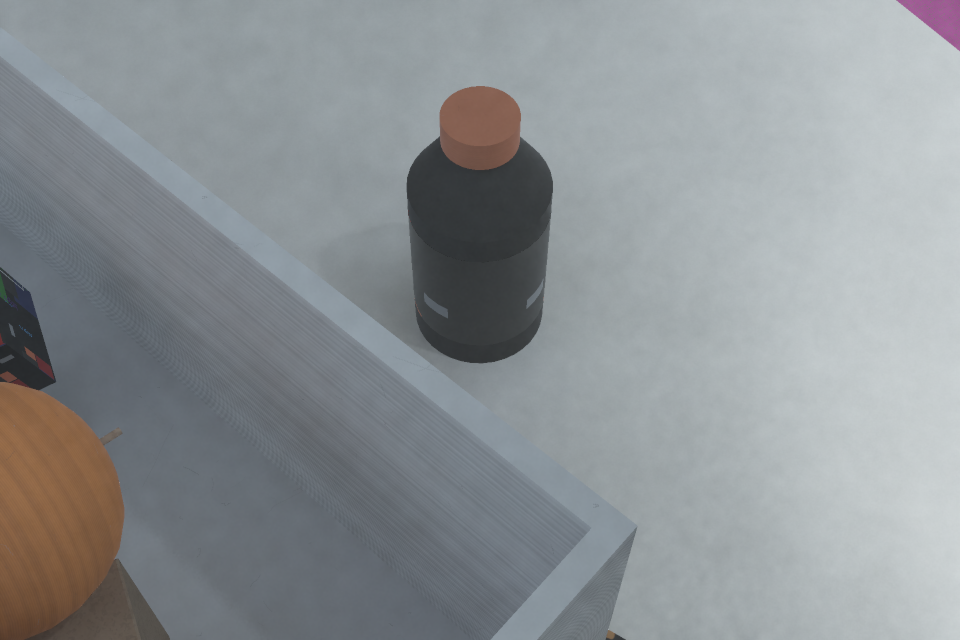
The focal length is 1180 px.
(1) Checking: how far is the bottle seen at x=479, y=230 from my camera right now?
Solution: The camera is 17.6 inches from the bottle seen at x=479, y=230.
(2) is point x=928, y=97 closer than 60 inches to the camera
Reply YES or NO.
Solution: YES.
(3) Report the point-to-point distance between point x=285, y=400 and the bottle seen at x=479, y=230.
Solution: Roughly 3.9 inches.
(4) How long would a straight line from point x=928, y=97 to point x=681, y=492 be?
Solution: Somewhere around 10.7 inches.
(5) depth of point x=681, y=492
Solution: I'd say 19.2 inches.
